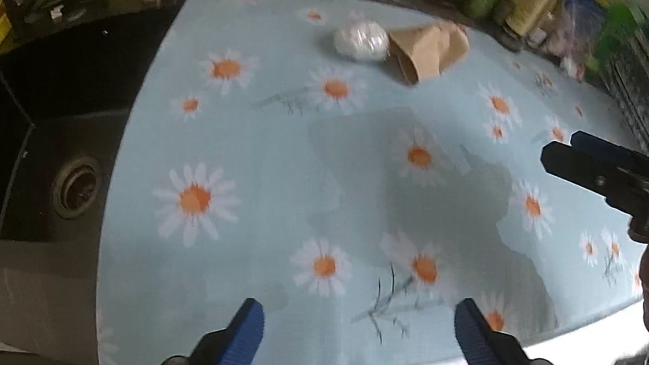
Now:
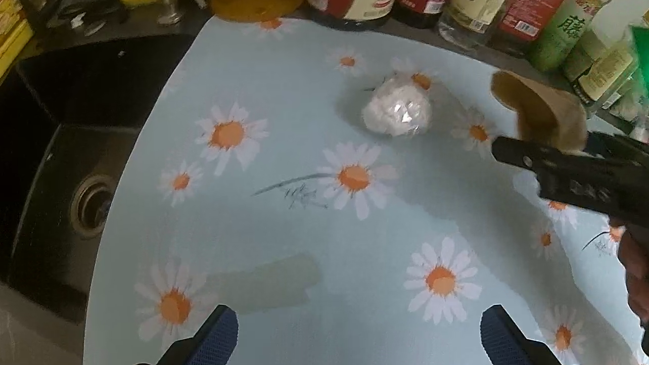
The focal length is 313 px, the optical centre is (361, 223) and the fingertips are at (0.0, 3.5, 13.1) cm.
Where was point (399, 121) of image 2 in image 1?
[364, 47]
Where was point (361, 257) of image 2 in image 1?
[352, 141]
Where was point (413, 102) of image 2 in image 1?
[373, 34]
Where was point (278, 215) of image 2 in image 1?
[279, 118]
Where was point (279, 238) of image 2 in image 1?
[283, 134]
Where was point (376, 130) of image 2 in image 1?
[347, 54]
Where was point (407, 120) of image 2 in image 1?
[370, 46]
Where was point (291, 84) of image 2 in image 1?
[272, 32]
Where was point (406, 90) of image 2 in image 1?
[368, 23]
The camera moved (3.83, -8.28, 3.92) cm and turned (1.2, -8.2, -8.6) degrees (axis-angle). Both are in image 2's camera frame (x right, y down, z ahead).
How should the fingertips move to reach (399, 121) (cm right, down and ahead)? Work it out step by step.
In image 1: (364, 47)
Lens distortion: too large to triangulate
Depth ≈ 21.4 cm
Right of the camera ≈ 2.7 cm
Down from the camera ≈ -7.3 cm
Offset = (right, down, depth) - fingertips = (2.7, -7.3, 21.4) - (0.0, 3.5, 13.1) = (2.7, -10.8, 8.3) cm
Would closing now pinch that exact spot? no
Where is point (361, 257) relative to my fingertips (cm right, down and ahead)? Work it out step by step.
In image 1: (352, 141)
Lens distortion: small
Corrected for the turn = (352, 141) rotated by (-1.2, 8.2, 8.6) degrees = (409, 150)
Shift in y = 150 - 257 = -107 px
Pixels from centre = 150 - 223 = -73 px
Depth = (focal length × move down - pixels from centre × move ahead) / shift = (313 × (-8.28) - (-73) × 3.92) / (-107) = (-2591.64 - (-286.16)) / (-107) = -2305.48 / (-107) = 21.5 cm
Right of the camera = (x - centre x) × depth / focal length = (361 - 361) × 21.5 / 313 = 0.0 cm
Down from the camera = (y - centre y) × depth / focal length = (257 - 223) × 21.5 / 313 = 2.3 cm
Offset = (right, down, depth) - fingertips = (0.0, 2.3, 21.5) - (0.0, 3.5, 13.1) = (0.0, -1.2, 8.4) cm
Would closing now pinch that exact spot? no
